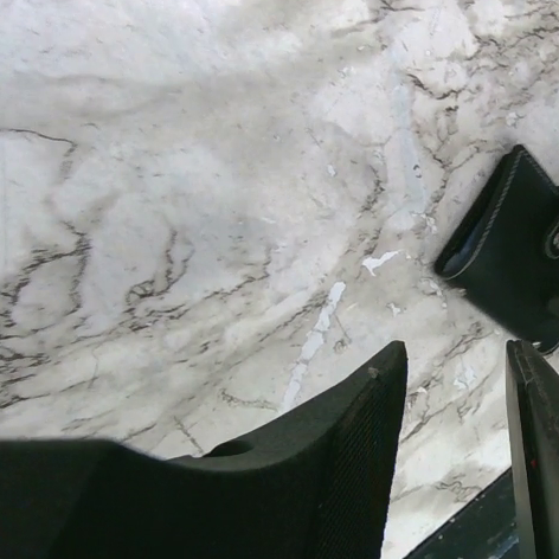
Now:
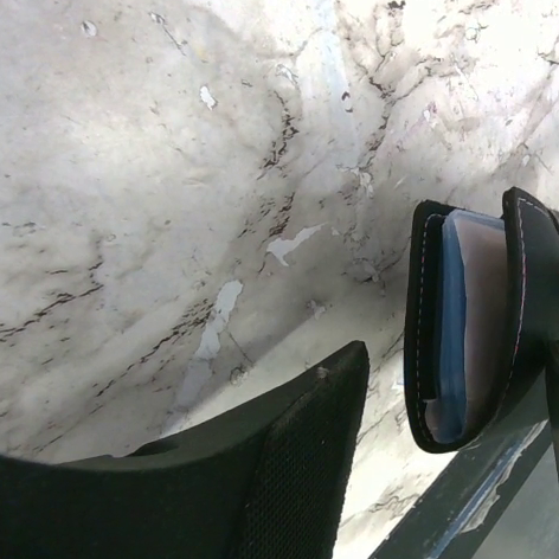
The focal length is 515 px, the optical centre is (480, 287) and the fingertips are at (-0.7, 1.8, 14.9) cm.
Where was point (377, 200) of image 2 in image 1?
[439, 236]
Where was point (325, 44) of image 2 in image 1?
[402, 136]
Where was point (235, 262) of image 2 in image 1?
[341, 270]
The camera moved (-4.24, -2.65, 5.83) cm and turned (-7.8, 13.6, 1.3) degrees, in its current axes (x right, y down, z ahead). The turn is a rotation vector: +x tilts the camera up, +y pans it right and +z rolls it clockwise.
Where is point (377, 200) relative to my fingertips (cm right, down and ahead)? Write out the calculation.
Match in image 1: (439, 236)
Lens distortion: small
Without the rotation = (439, 236) rotated by (7.8, -13.6, -1.3) degrees = (306, 162)
Disparity in x = 306 − 377 = -71 px
Pixels from centre = 306 − 480 = -174 px
Depth = (focal length × move right − pixels from centre × move ahead) / disparity = (515 × (-4.24) − (-174) × 5.83) / (-71) = (-2183.6 − (-1014.42)) / (-71) = -1169.18 / (-71) = 16.5 cm
Right of the camera = (x − centre x) × depth / focal length = (377 − 480) × 16.5 / 515 = -3.3 cm
Down from the camera = (y − centre y) × depth / focal length = (200 − 287) × 16.5 / 515 = -2.8 cm
From the fingertips = (right, down, depth) − fingertips = (-3.3, -2.8, 16.5) − (-0.7, 1.8, 14.9) = (-2.6, -4.6, 1.6) cm
Between the fingers? no
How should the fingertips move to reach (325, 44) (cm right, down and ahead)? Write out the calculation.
Match in image 1: (402, 136)
Lens distortion: small
Without the rotation = (402, 136) rotated by (7.8, -13.6, -1.3) degrees = (257, 45)
Disparity in x = 257 − 325 = -68 px
Pixels from centre = 257 − 480 = -223 px
Depth = (focal length × move right − pixels from centre × move ahead) / disparity = (515 × (-4.24) − (-223) × 5.83) / (-68) = (-2183.6 − (-1300.09)) / (-68) = -883.51 / (-68) = 13.0 cm
Right of the camera = (x − centre x) × depth / focal length = (325 − 480) × 13.0 / 515 = -3.9 cm
Down from the camera = (y − centre y) × depth / focal length = (44 − 287) × 13.0 / 515 = -6.1 cm
From the fingertips = (right, down, depth) − fingertips = (-3.9, -6.1, 13.0) − (-0.7, 1.8, 14.9) = (-3.2, -7.9, -1.9) cm
Between the fingers? no
